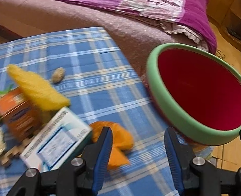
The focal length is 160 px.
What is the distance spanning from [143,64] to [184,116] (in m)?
0.507

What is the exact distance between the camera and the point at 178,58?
0.364 metres

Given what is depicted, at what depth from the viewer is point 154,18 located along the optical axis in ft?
2.053

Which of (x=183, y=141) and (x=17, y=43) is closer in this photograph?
(x=183, y=141)

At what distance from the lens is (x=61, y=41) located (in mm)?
343

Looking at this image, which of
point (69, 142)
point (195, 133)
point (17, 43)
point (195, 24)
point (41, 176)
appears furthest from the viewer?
point (195, 24)

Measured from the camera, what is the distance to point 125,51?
690 mm

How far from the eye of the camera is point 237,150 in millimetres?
820

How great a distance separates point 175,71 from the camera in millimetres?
393

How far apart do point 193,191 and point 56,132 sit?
16.1cm

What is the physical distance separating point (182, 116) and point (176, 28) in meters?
0.515

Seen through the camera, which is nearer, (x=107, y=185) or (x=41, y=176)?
(x=41, y=176)

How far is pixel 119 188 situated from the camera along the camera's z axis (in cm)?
17.6

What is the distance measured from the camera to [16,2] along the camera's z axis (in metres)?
0.792

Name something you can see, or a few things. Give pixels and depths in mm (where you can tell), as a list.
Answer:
- orange scrap [119,144]: 191 mm
- orange carton [19,113]: 165 mm
- white-teal box [56,144]: 171 mm
- blue plaid table [59,53]: 314 mm
- yellow wrapper [40,87]

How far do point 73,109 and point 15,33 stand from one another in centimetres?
121.6

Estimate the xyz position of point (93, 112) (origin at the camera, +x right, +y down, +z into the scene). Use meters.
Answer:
(-0.041, 0.022, 0.240)

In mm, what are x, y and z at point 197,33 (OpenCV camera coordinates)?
(314, -269, 572)
